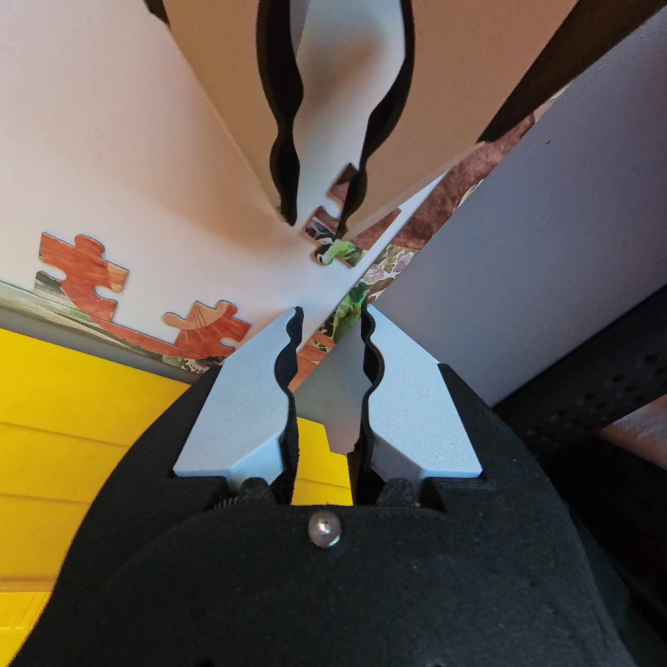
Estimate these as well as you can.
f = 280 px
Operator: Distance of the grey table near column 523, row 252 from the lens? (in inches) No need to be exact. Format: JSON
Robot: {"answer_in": 6}
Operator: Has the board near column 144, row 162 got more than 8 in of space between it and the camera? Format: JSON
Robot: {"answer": false}
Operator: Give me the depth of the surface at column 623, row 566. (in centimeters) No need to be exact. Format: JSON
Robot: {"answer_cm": 21}
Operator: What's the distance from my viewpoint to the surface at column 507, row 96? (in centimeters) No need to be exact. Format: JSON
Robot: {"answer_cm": 5}
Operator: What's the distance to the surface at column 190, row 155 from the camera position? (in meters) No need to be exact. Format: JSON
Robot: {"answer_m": 0.11}
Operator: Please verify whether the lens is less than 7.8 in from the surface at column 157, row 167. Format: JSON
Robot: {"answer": true}
